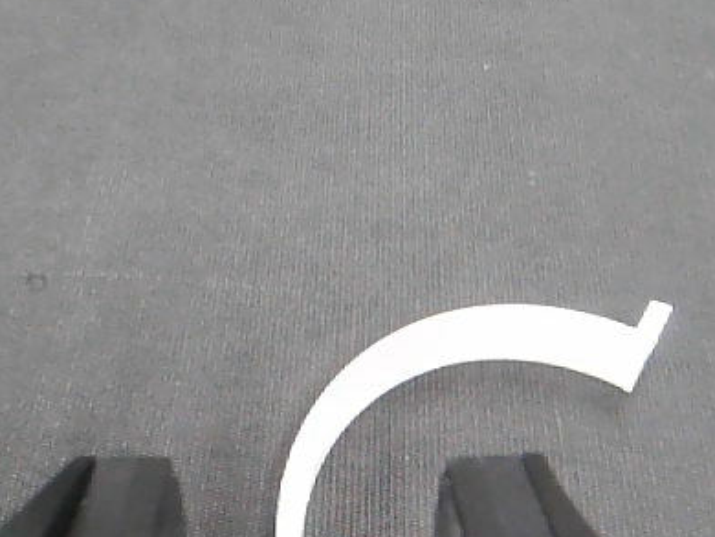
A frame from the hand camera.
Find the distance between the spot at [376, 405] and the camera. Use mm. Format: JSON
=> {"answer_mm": 328}
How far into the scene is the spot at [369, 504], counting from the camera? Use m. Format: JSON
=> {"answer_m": 0.305}
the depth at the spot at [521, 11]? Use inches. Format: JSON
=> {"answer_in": 18.5}
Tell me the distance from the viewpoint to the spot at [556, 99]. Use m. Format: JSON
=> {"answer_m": 0.431}
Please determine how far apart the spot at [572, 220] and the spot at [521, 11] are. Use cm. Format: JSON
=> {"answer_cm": 13.9}
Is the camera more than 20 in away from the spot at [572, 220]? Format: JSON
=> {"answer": false}
